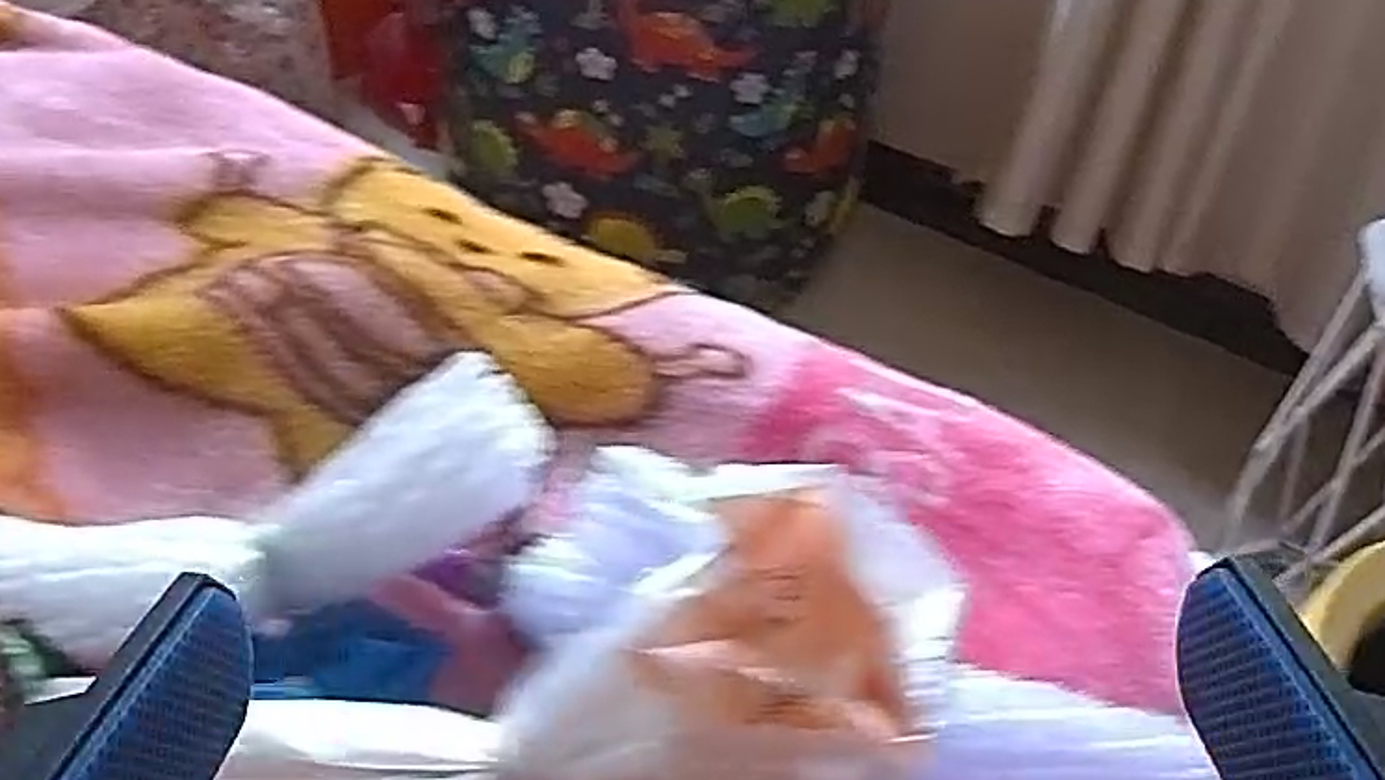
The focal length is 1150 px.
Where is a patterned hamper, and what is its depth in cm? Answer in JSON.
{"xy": [684, 121], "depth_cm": 120.6}
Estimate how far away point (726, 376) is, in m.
0.39
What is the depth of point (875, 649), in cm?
16.9
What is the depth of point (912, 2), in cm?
145.9
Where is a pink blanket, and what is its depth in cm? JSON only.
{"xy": [13, 231], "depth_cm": 36.5}
